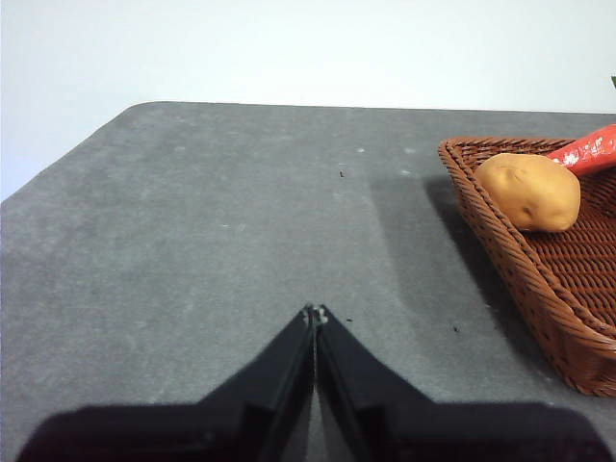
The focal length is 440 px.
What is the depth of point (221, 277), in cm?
34.3
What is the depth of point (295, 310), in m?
0.31
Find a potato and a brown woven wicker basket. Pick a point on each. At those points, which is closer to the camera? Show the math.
Potato: at (533, 190), depth ≈ 35.0 cm
Brown woven wicker basket: at (576, 331), depth ≈ 21.9 cm
Comparison: 21.9 < 35.0
Closer to the camera: brown woven wicker basket
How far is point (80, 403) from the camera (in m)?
0.24
